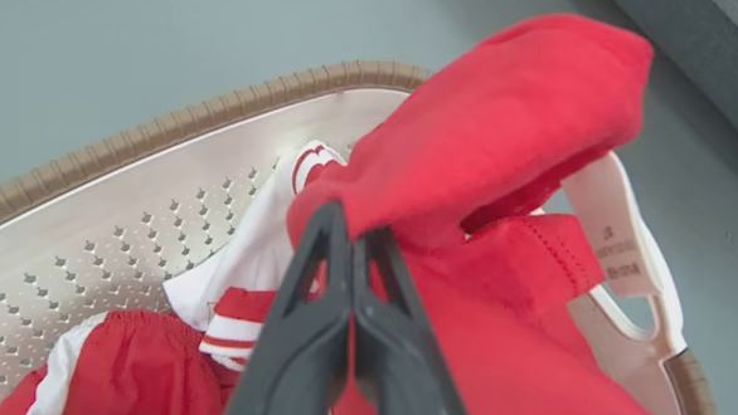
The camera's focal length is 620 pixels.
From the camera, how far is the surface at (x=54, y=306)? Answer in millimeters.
About 248 mm.
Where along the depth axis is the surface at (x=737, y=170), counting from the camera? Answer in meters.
About 0.467 m.
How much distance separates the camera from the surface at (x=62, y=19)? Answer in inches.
About 15.3 in.
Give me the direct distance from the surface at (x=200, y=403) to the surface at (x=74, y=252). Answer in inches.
About 3.3 in.
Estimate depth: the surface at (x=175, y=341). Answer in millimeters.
About 265 mm.
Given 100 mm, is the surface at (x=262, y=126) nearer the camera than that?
Nope.
